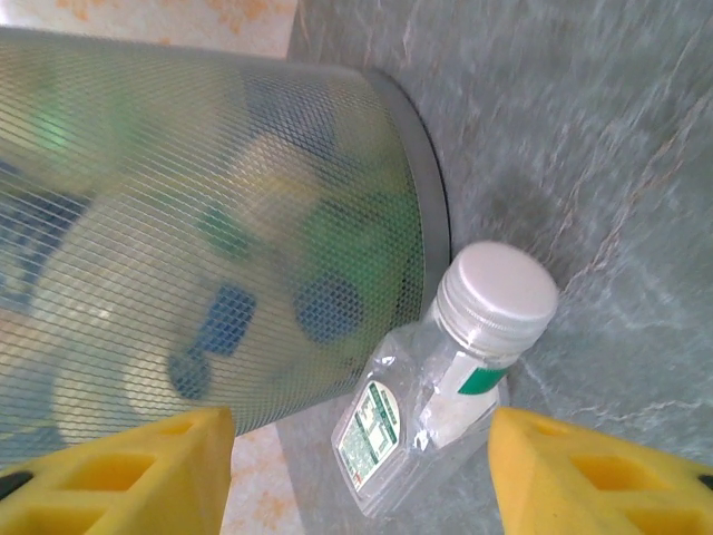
### Would the white cap at 496,300 be cut away before the middle if you cropped the photo bit by bit from its right side? Answer in JSON.
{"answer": "yes"}

### Using screen coordinates where y increases downward, is the dy needed to move a cursor from the white cap at 496,300 to the white-label bottle at 431,387 positive or negative? Answer in JSON.
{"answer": "positive"}

